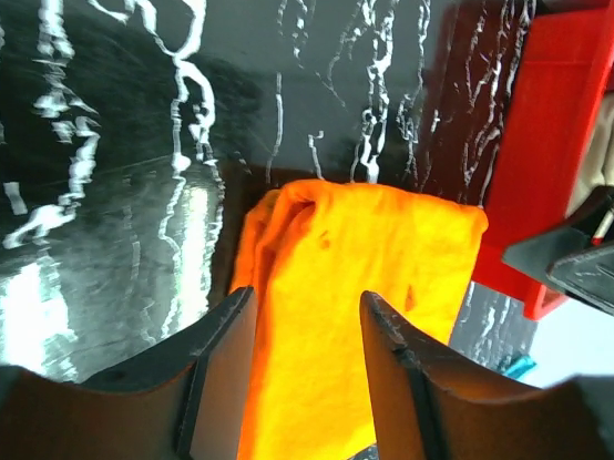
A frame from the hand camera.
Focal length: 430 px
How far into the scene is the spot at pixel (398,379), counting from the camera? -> 0.088 meters
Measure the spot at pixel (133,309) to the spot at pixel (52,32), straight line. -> 0.109 meters
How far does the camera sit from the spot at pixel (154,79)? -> 0.170 meters
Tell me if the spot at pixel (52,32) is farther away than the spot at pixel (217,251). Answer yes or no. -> no
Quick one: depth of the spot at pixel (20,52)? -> 0.138 meters
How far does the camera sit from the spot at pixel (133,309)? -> 0.188 meters
